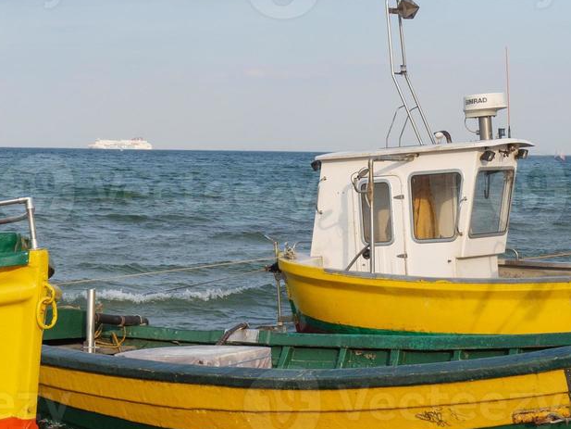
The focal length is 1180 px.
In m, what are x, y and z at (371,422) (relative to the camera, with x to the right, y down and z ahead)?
(0.62, 1.50, 8.48)

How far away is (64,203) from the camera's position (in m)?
40.4

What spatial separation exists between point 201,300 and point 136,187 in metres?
31.2

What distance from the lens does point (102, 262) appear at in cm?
2518

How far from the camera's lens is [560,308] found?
1118 cm

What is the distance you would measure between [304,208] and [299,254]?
31113mm

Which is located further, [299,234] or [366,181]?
[299,234]

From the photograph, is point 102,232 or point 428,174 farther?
point 102,232

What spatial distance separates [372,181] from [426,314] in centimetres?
149

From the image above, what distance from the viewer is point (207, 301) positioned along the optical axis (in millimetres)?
20367

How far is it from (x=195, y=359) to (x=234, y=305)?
10.7 m

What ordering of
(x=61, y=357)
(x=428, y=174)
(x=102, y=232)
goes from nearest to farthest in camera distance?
1. (x=61, y=357)
2. (x=428, y=174)
3. (x=102, y=232)

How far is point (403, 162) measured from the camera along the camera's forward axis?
39.8ft

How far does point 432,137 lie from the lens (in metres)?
12.4

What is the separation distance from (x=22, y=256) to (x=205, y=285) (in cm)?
1666

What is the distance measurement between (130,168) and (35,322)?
241 feet

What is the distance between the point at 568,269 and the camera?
1324 centimetres

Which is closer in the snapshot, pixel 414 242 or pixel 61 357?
pixel 61 357

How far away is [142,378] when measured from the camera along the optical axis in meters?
8.96

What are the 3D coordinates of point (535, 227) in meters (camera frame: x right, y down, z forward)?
(7.26, 0.38, 34.25)

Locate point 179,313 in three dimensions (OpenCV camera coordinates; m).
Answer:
(-1.73, 1.62, 19.19)

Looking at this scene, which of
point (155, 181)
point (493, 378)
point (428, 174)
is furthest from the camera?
point (155, 181)

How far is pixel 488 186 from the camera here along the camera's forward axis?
1218 centimetres
